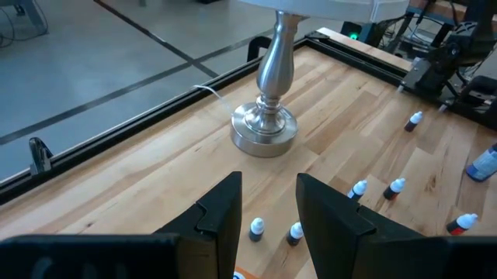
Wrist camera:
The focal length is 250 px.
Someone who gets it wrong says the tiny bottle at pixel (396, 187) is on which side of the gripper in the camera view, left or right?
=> Left
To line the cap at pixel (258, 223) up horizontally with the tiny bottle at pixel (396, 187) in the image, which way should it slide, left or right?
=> Right
